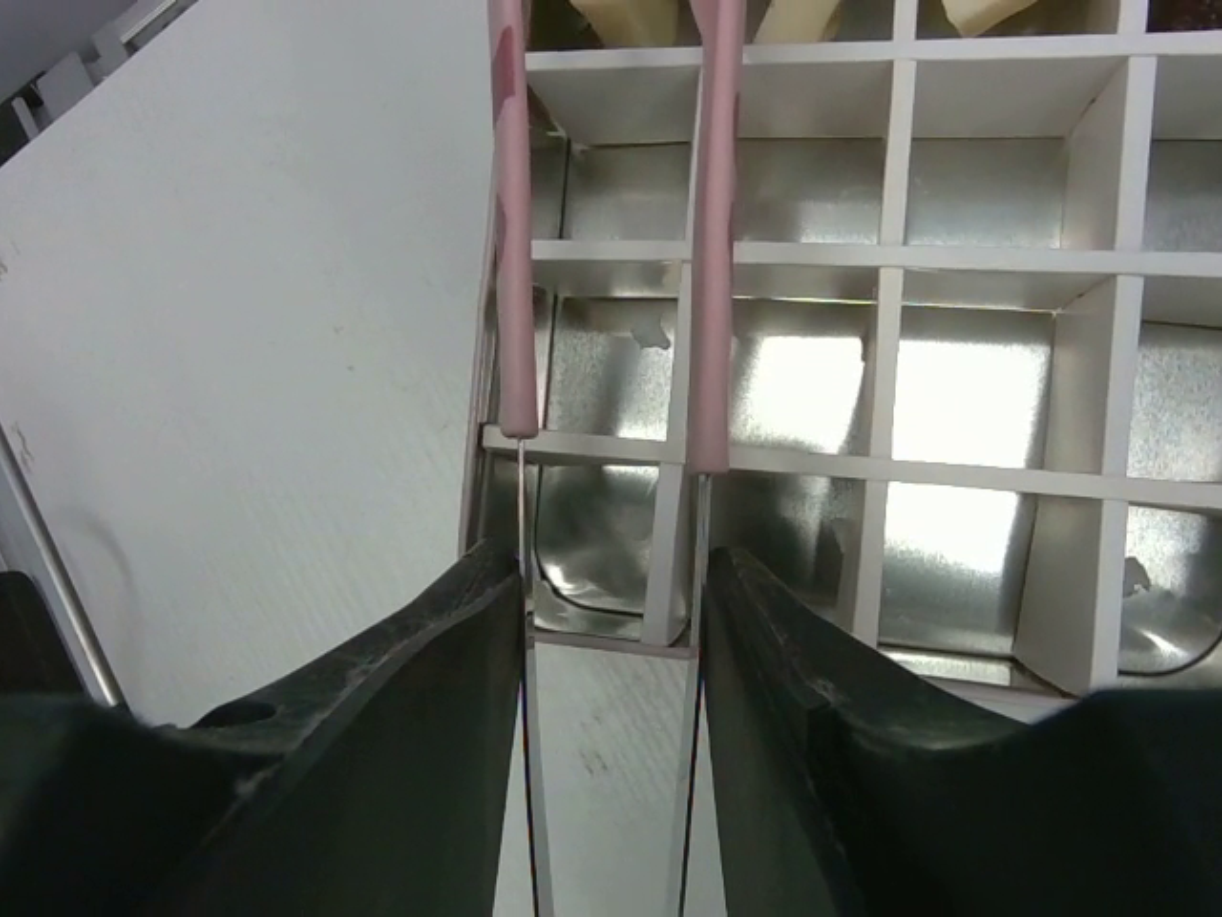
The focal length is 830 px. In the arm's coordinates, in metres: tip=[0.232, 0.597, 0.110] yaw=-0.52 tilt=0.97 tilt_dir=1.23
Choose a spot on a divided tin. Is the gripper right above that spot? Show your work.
Divided tin: pixel (1110, 163)
Spot straight below the gripper: (654, 550)
Gap right in the image ≈ 0.096 m
Gap up in the image ≈ 0.082 m
Image right, in the arm's axes = (cos(yaw), sin(yaw)) = (cos(-0.52), sin(-0.52)) = (0.868, -0.497)
Image up, in the arm's axes = (-sin(yaw), cos(yaw)) = (0.497, 0.868)
Move = gap right · image right + gap up · image up = 0.096 · (0.868, -0.497) + 0.082 · (0.497, 0.868) = (0.124, 0.023) m
Goal = tip + move = (0.232, 0.597) + (0.124, 0.023) = (0.356, 0.620) m
Distance to move = √(0.124² + 0.023²) = 0.126 m
Lined up (within 0.02 m)? 0.126 ≥ 0.02, so no
